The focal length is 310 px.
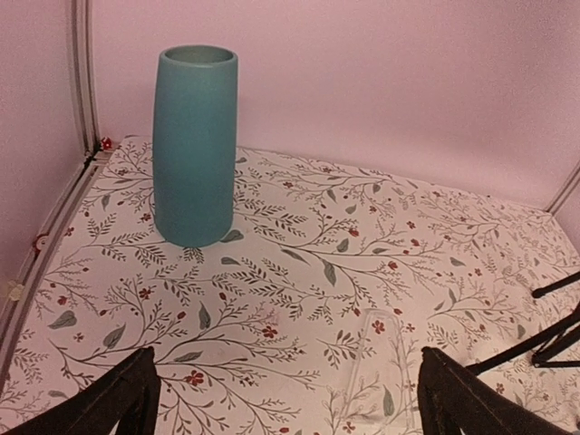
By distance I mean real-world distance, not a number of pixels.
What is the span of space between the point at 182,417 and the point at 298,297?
0.18 m

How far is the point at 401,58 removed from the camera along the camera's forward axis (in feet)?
1.43

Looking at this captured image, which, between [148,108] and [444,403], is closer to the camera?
[444,403]

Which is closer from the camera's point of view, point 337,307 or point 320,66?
point 337,307

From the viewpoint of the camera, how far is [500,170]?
60.6 centimetres

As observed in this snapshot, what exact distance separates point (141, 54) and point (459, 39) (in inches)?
20.33

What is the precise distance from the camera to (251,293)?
1.095 feet

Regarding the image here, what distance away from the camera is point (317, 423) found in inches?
9.53

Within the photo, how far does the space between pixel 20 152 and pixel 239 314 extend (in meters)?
0.35

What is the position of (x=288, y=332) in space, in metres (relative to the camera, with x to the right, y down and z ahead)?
(0.001, 0.125, 0.308)

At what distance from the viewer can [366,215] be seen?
0.48 m

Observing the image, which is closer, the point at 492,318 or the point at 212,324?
the point at 212,324

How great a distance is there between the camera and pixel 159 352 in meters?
0.26

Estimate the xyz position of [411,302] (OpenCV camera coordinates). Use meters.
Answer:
(0.162, 0.116, 0.370)

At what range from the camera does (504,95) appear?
1.560 ft

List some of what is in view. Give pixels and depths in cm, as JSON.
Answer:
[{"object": "teal cup", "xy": [193, 145], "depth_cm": 26.6}]

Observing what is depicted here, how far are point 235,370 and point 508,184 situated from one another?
0.74m

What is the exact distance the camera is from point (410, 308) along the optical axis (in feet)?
1.18
